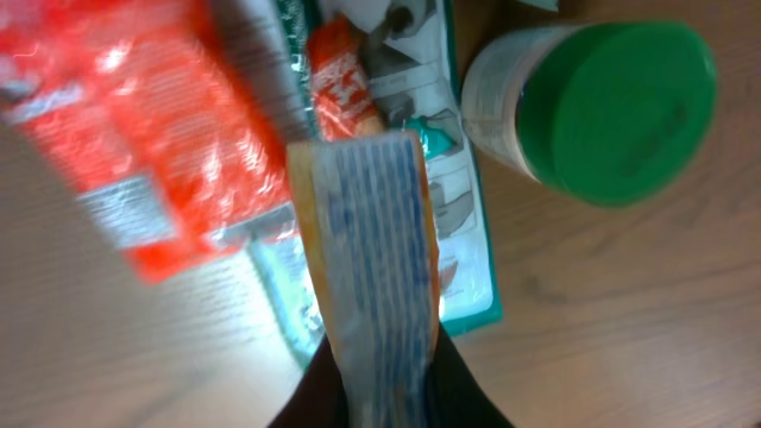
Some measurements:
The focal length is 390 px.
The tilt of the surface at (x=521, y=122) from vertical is 5°.
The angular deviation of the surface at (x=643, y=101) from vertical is 89°.
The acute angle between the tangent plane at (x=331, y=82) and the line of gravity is 86°.
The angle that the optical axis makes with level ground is 65°.
